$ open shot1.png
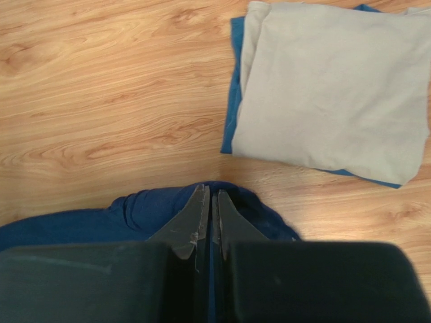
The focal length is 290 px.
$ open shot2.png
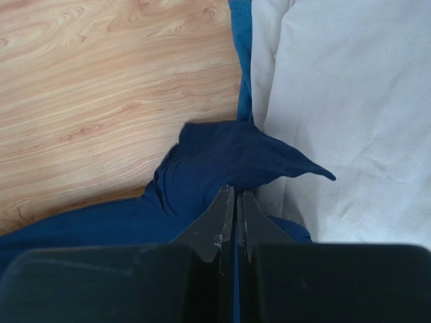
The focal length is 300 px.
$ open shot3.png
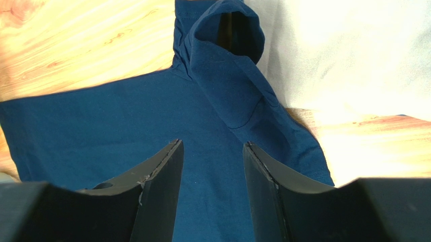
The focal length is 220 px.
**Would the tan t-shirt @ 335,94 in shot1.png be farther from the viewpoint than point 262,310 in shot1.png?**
yes

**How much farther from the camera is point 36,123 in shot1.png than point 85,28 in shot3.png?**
5.8 inches

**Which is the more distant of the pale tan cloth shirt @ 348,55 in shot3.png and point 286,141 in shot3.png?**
point 286,141 in shot3.png

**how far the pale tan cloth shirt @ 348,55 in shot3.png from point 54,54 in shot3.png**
16.7 inches

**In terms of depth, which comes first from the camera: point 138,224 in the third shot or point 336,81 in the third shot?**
point 138,224 in the third shot

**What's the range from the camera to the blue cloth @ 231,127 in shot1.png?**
16.0 inches

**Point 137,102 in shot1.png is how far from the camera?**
17.9 inches

